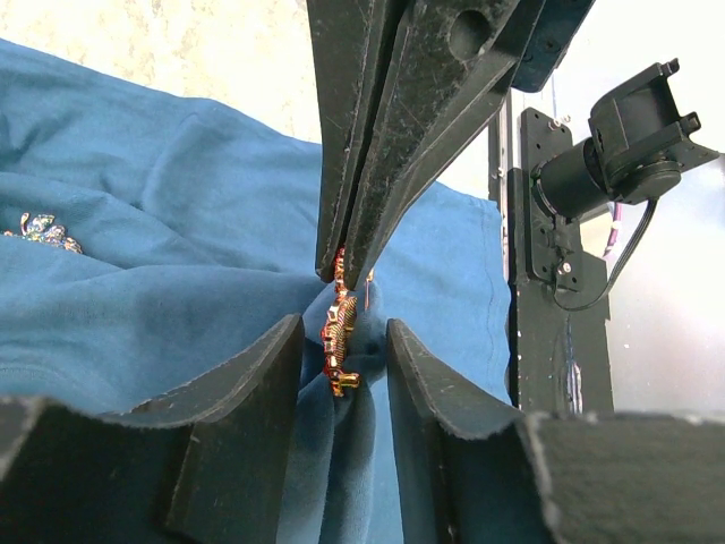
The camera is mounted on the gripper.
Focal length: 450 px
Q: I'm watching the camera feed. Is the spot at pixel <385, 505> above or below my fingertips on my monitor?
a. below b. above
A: a. below
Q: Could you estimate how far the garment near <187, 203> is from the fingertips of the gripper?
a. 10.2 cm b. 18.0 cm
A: b. 18.0 cm
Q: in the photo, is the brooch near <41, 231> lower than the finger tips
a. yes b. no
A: b. no
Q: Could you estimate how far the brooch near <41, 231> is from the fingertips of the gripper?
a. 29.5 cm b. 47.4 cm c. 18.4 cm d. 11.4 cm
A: c. 18.4 cm
